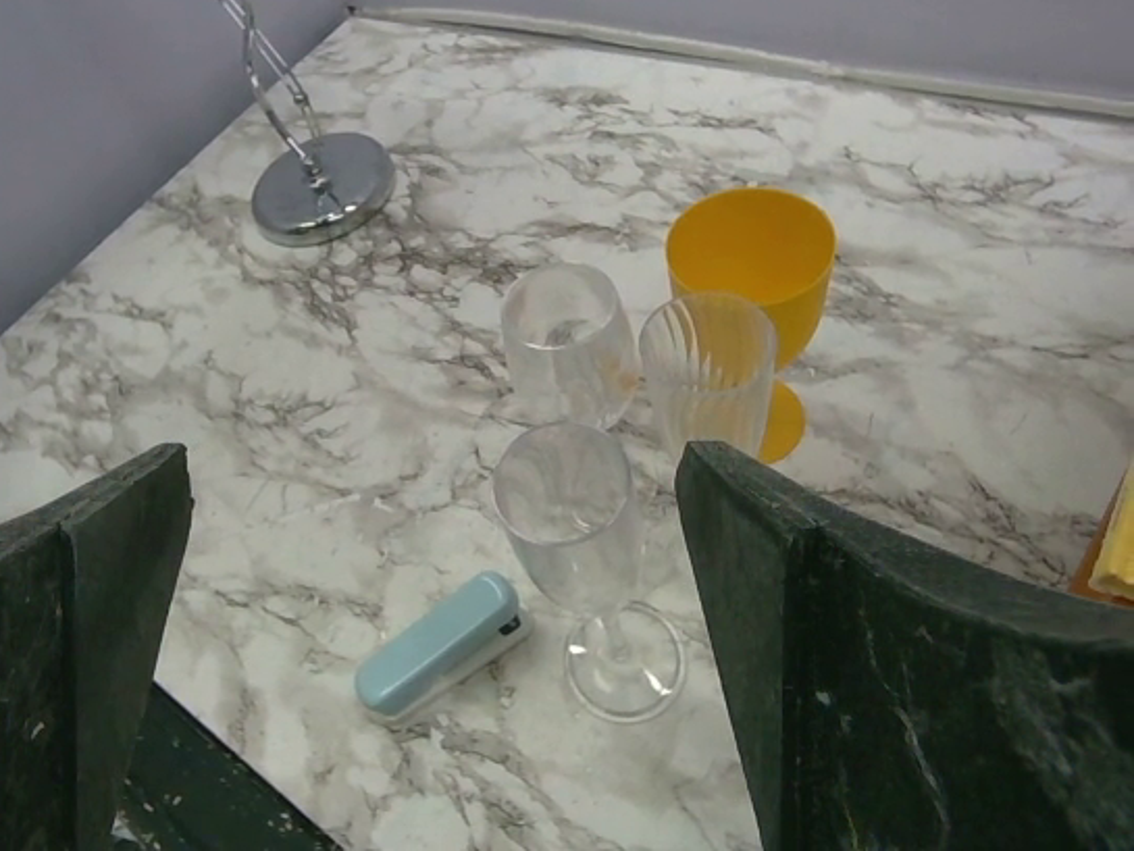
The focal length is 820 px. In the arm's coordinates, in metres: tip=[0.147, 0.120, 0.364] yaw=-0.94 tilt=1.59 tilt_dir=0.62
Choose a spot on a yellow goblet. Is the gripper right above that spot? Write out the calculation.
Yellow goblet: at (762, 246)
Where the gripper would land: (633, 832)
Gap right in the picture ≈ 0.121 m
Gap up in the picture ≈ 0.247 m
Picture right, in the arm's axes = (cos(yaw), sin(yaw)) = (cos(-0.94), sin(-0.94)) = (0.590, -0.808)
Picture up, in the arm's axes = (-sin(yaw), cos(yaw)) = (0.808, 0.590)
Move = gap right * picture right + gap up * picture up = 0.121 * (0.590, -0.808) + 0.247 * (0.808, 0.590) = (0.271, 0.048) m
New position = tip + move = (0.147, 0.120) + (0.271, 0.048) = (0.418, 0.168) m
Distance to move = sqrt(0.271^2 + 0.048^2) = 0.275 m
Lined up (within 0.02 m)? 0.275 >= 0.02, so no
